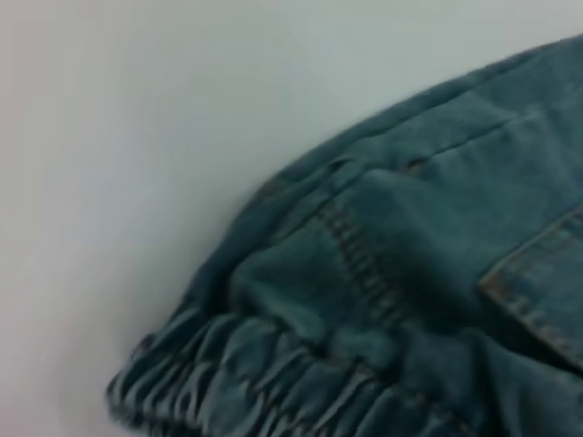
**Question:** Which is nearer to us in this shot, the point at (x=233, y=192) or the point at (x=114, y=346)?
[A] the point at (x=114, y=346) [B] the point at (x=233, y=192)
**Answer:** [A] the point at (x=114, y=346)

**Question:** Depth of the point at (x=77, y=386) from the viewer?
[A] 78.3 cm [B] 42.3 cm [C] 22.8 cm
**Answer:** [C] 22.8 cm

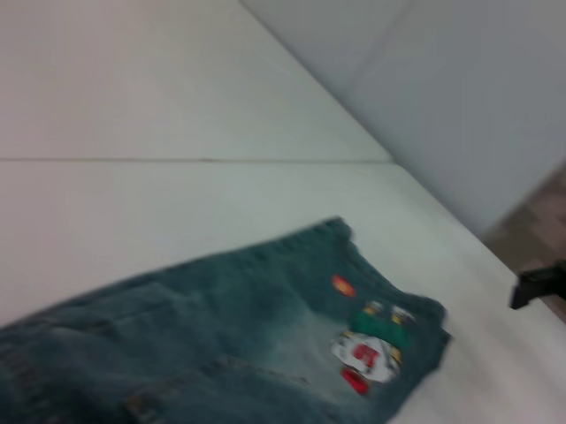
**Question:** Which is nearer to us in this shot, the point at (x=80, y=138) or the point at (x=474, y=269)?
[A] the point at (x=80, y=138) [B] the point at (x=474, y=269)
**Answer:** [A] the point at (x=80, y=138)

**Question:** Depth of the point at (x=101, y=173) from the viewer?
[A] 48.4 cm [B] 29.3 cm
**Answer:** [A] 48.4 cm

